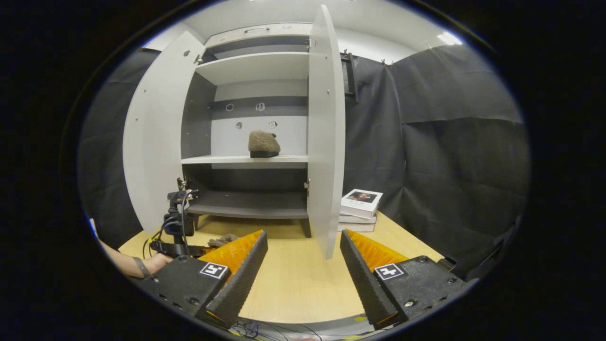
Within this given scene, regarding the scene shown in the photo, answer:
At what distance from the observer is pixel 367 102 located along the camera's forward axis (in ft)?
3.17

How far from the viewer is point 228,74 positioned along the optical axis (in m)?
0.49

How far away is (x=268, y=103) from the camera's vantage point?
2.170ft

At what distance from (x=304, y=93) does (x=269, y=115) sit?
0.724 ft

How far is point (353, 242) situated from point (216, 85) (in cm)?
92.4

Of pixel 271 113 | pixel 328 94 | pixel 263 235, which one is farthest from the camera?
pixel 271 113

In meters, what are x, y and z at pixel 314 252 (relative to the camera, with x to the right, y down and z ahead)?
(0.032, 0.280, 0.419)

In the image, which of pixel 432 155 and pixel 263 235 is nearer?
pixel 263 235

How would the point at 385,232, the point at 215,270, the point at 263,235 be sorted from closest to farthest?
the point at 215,270
the point at 263,235
the point at 385,232

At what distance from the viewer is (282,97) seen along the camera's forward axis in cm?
66.0

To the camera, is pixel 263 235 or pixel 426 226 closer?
pixel 263 235

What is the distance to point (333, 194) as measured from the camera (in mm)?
228

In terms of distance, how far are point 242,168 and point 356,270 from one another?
710 mm

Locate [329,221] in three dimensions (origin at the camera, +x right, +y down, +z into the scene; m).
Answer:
(0.043, 0.090, 0.242)

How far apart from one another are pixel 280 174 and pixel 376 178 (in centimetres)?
74.3

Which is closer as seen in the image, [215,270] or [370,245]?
[215,270]

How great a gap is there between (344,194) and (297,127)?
66.4 cm

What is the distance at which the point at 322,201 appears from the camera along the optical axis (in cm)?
28.9

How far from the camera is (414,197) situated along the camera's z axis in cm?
93.1

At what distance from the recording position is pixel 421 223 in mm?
836

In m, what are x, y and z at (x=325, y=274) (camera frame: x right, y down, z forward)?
(0.058, 0.307, 0.320)

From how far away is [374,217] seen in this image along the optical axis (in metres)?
0.53

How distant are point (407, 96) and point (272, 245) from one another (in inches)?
54.35
